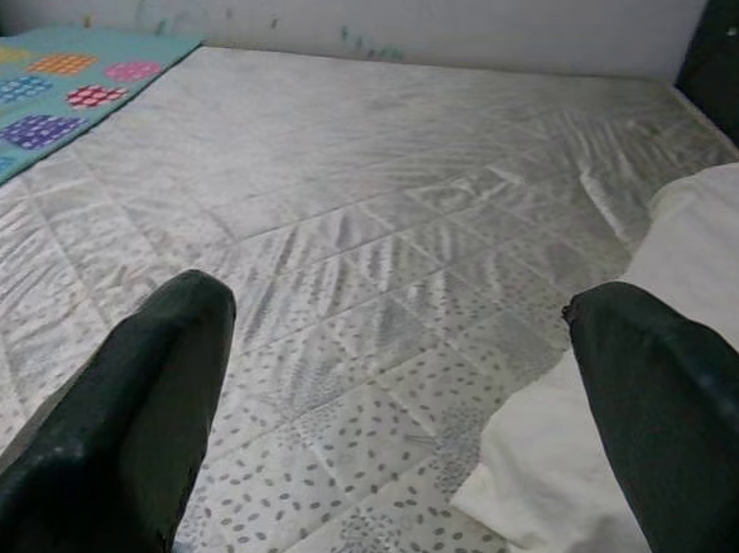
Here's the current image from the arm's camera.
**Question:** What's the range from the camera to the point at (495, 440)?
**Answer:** 43.4 cm

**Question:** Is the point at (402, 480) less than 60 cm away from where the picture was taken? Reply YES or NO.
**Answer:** YES

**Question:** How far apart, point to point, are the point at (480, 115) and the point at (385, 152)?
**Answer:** 27.0 cm

